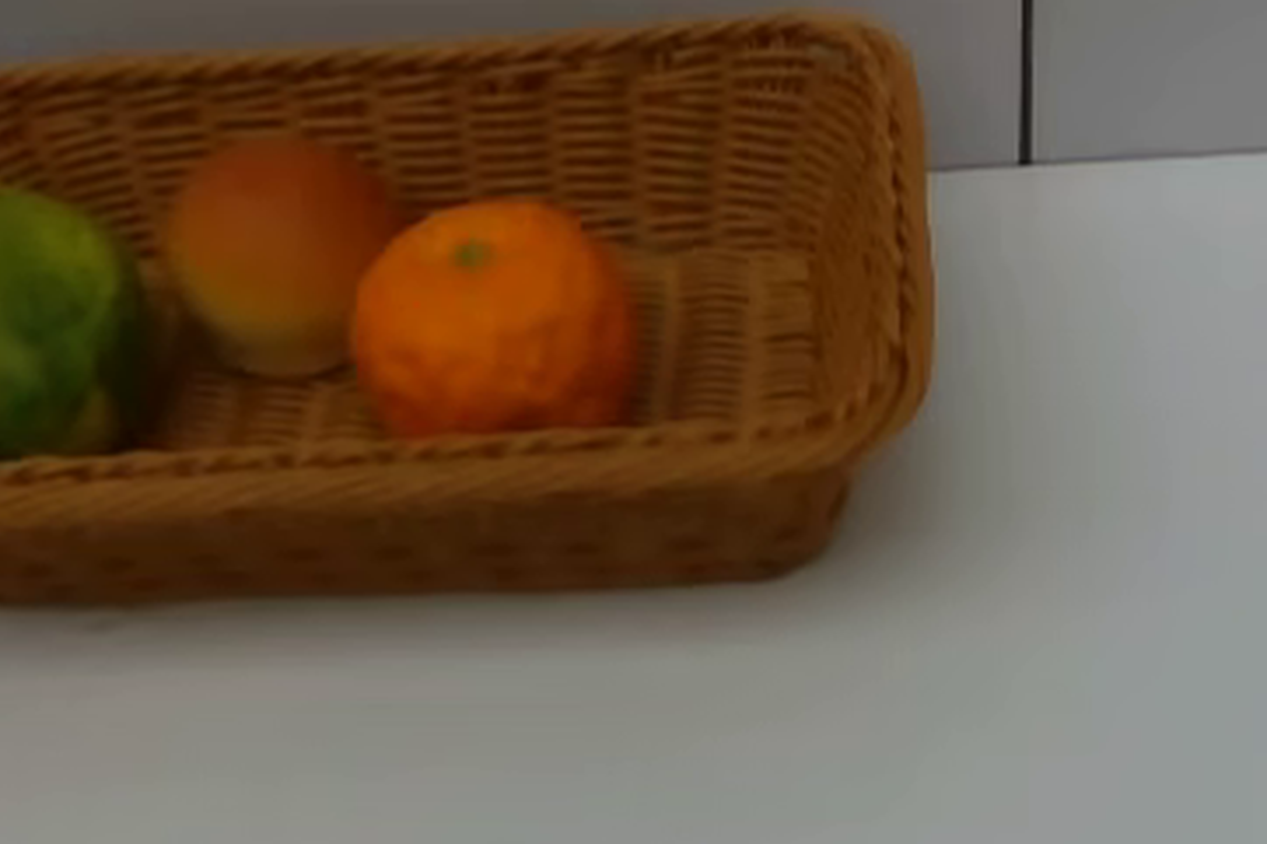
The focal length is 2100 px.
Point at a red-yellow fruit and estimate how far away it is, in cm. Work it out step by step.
Location: (271, 250)
Opposite edges: (226, 358), (313, 144)
Span in pixels = √((313 − 226)² + (358 − 144)²) = 231 px
True span ≈ 6.6 cm
Depth = focal length × true span / span in pixels = 2100 × 6.6 / 231 = 60.0 cm
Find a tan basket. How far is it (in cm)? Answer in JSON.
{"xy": [383, 527], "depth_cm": 52.3}
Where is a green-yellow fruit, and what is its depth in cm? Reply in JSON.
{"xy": [29, 320], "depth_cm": 54.0}
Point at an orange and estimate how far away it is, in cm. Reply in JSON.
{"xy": [495, 320], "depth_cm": 53.5}
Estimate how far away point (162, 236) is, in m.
0.646
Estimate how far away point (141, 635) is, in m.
0.558
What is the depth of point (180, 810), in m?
0.513
